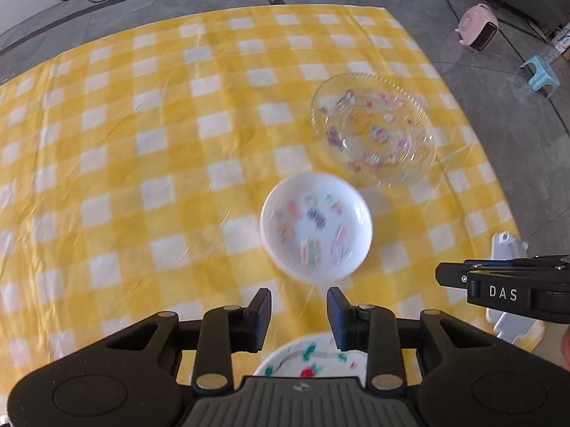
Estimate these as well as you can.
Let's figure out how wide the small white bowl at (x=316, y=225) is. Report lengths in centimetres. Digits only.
10.1

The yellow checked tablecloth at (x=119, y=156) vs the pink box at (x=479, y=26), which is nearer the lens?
yellow checked tablecloth

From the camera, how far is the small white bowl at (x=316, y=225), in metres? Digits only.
0.269

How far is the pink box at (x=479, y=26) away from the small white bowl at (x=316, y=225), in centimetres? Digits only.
149.2

